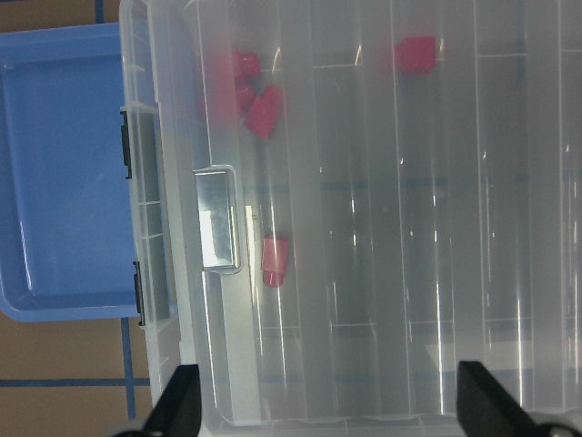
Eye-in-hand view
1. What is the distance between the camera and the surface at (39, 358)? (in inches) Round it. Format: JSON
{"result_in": 21}
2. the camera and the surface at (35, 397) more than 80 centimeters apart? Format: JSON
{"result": false}
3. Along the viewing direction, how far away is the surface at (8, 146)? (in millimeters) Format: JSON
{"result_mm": 495}
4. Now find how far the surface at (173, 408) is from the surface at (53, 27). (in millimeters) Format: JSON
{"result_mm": 518}
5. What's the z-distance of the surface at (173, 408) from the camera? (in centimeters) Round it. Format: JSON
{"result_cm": 12}
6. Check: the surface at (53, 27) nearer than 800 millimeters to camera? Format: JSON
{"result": true}
